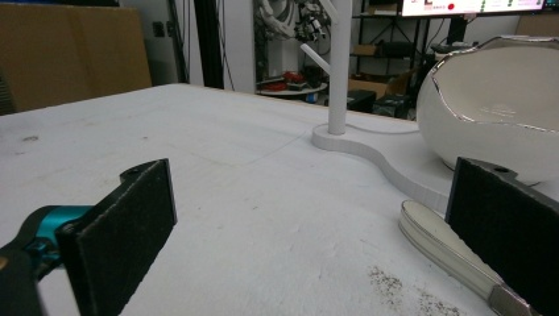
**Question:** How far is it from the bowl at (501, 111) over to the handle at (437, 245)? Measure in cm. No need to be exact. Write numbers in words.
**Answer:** Eighteen centimetres

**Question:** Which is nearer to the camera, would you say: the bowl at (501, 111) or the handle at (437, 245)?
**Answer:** The handle

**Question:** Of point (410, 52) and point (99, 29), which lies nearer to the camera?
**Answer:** Point (99, 29)

